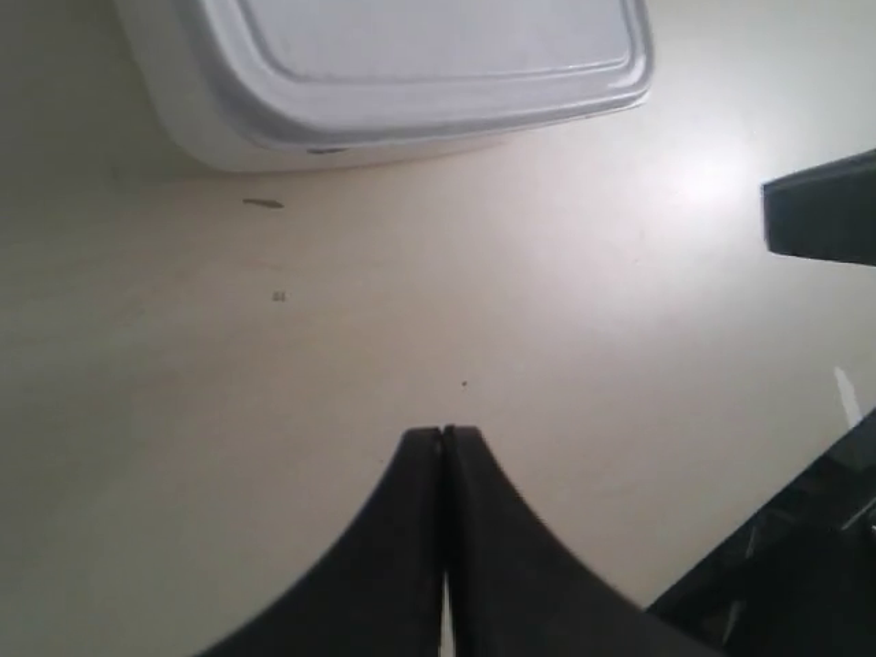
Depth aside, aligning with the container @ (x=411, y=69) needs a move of 9 mm to the left and 65 mm up.
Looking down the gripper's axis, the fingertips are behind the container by 104 mm.
